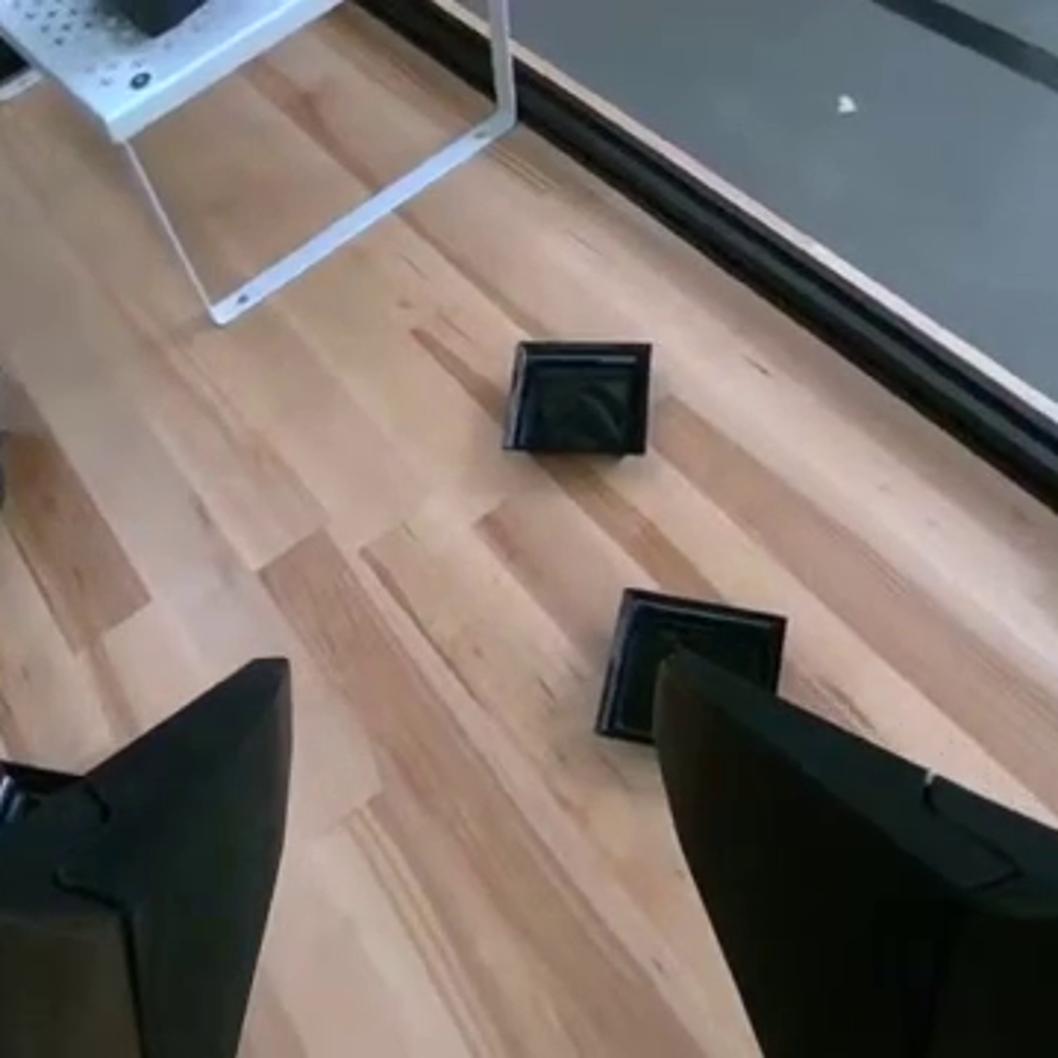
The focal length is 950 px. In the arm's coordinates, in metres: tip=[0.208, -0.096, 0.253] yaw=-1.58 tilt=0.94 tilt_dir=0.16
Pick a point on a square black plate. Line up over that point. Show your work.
Square black plate: pixel (577, 383)
Going straight down, the gripper lands at: (598, 982)
Error right in the picture ≈ 0.017 m, ignoring height (the point only appears left of the landing spot because of the viewpoint)
Error up in the picture ≈ 0.250 m
Picture right, in the arm's axes = (cos(yaw), sin(yaw)) = (cos(-1.58), sin(-1.58)) = (-0.009, -1.000)
Picture up, in the arm's axes = (-sin(yaw), cos(yaw)) = (1.000, -0.009)
Move = error right × picture right + error up × picture up = 0.017 × (-0.009, -1.000) + 0.250 × (1.000, -0.009) = (0.250, -0.019) m
Goal = tip + move = (0.208, -0.096) + (0.250, -0.019) = (0.458, -0.115) m
Distance to move = √(0.250² + (-0.019)²) = 0.251 m
Already lined up (within 0.02 m)? 0.251 ≥ 0.02, so no
